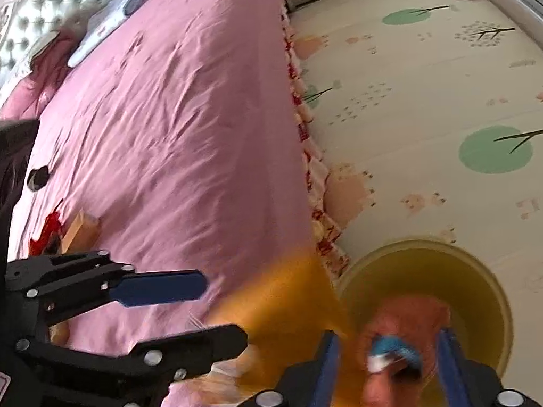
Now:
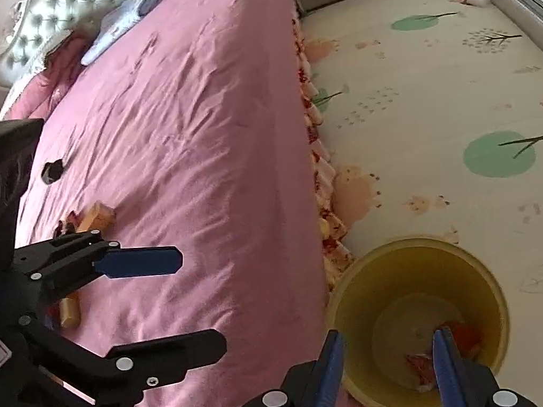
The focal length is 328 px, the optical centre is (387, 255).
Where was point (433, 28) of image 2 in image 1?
[425, 22]
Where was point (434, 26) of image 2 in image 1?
[426, 20]
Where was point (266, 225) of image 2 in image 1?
[258, 232]
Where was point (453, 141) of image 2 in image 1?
[448, 136]
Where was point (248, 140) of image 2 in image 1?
[237, 141]
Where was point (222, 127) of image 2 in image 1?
[209, 128]
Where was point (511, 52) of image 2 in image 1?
[505, 46]
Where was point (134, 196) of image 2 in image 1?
[120, 204]
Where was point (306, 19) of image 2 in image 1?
[296, 15]
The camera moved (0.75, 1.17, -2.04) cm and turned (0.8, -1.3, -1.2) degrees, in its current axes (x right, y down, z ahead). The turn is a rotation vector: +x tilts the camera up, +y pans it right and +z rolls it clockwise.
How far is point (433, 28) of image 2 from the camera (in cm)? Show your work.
Match in image 1: (425, 22)
Lens distortion: too large to triangulate
Estimated depth ≈ 107.0 cm
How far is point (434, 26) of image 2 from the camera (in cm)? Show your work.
Match in image 1: (426, 20)
Lens distortion: too large to triangulate
Estimated depth ≈ 107.3 cm
